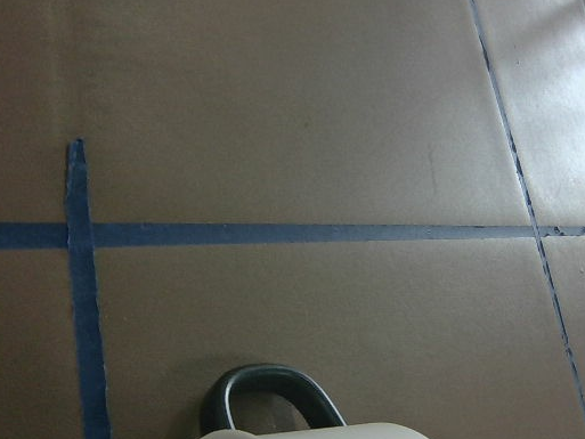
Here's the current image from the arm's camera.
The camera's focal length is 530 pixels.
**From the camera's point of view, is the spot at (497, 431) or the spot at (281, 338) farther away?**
the spot at (497, 431)

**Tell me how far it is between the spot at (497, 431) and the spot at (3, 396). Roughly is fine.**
roughly 30 cm

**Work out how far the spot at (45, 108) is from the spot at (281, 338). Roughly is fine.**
roughly 14 cm

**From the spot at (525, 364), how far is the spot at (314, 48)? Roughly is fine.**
roughly 28 cm

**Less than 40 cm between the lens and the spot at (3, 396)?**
yes

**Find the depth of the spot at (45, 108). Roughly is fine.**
roughly 21 cm

